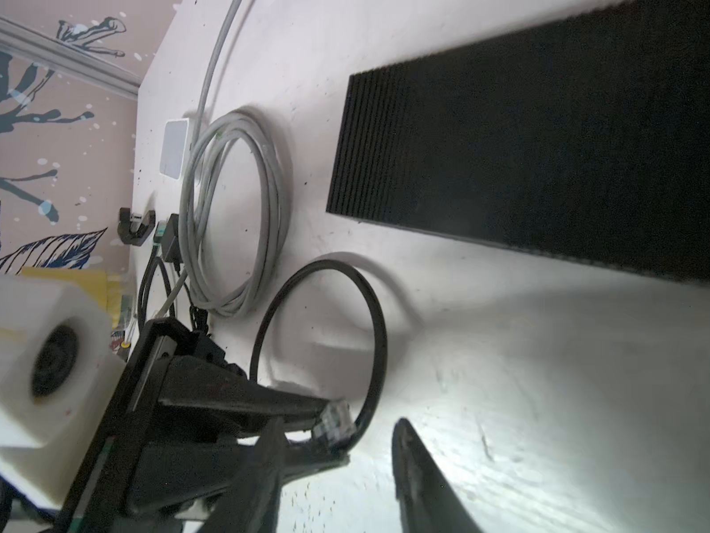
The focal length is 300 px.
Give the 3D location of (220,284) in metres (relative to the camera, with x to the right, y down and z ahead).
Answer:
(-0.138, 0.017, 0.298)

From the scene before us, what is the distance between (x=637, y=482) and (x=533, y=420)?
0.03 metres

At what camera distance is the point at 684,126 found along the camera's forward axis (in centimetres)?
7.4

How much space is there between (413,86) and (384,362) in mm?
113

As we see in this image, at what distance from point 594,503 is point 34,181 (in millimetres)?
881

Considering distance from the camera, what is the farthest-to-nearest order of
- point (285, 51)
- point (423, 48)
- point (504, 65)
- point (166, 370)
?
point (285, 51), point (423, 48), point (166, 370), point (504, 65)

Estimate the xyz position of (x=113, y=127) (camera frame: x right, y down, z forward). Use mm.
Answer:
(-556, -299, 650)

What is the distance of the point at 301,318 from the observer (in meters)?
0.21

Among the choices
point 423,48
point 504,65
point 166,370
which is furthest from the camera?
point 423,48

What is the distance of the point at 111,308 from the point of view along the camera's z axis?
52.5cm

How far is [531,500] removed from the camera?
11.4cm

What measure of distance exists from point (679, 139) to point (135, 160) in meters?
0.80

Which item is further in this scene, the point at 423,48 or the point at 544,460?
the point at 423,48

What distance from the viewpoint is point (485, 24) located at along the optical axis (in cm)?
13.2

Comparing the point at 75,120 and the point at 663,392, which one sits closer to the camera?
the point at 663,392

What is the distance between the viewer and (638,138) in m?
0.08

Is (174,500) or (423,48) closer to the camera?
(174,500)

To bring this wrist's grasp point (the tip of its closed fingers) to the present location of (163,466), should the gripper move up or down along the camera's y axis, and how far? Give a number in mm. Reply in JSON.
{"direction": "down", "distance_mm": 21}

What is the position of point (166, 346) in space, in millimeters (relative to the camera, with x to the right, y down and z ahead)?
(-99, 39, 151)

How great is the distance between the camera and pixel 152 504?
4.01 inches

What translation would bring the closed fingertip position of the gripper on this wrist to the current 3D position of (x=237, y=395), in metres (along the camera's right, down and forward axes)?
(-0.045, 0.004, 0.034)

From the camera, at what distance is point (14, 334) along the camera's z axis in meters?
0.07

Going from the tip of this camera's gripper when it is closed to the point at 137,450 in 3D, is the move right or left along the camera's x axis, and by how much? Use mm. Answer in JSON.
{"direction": "left", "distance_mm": 78}

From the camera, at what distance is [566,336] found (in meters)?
0.11

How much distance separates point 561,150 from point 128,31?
777 millimetres

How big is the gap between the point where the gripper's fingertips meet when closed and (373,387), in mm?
46

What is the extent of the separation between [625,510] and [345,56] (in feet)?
0.78
